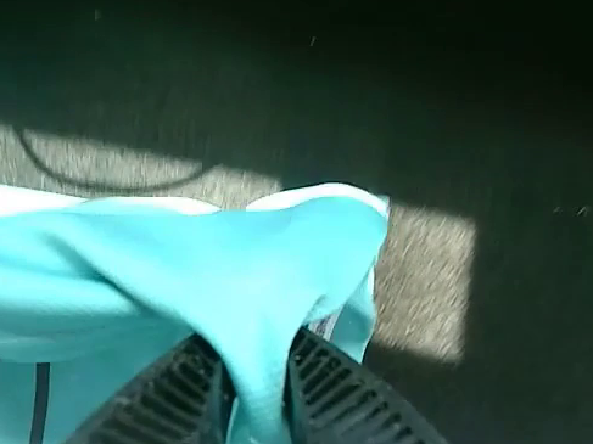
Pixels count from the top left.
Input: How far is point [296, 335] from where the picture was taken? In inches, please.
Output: 4.9 inches
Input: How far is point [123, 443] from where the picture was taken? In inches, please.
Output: 3.4 inches
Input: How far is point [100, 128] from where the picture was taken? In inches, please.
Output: 9.6 inches
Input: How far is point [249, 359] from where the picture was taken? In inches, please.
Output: 4.6 inches
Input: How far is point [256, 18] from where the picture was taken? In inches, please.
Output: 10.6 inches
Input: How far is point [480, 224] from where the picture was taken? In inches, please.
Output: 10.5 inches
